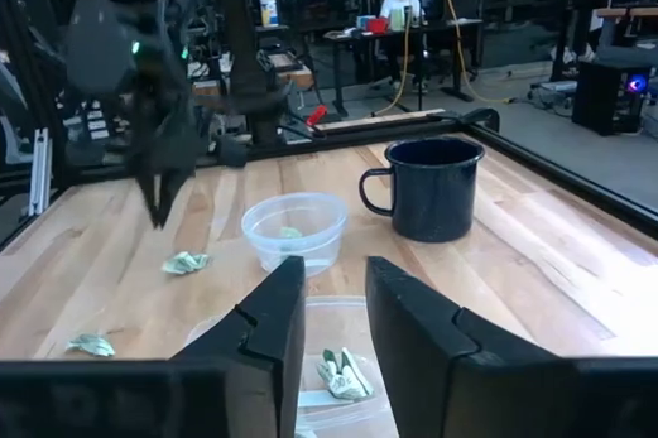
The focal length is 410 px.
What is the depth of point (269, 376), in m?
0.055
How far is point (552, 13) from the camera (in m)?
4.117
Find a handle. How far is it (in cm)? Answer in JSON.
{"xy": [378, 172], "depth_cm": 45.6}
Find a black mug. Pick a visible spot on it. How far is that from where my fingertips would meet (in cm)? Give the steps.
Where the fingertips would meet: pixel (345, 281), depth ≈ 10.9 cm
Black mug: pixel (442, 205), depth ≈ 41.6 cm
Ahead = object depth − fingertip depth = 41.6 − 10.9 = 30.7 cm
Right of the fingertips ≈ 12.9 cm
Down from the fingertips ≈ -2.4 cm
Straight-line distance = √(ahead² + right² + down²) = √(30.7² + 12.9² + (-2.4)²) = 33.4 cm
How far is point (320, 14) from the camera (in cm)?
376.6
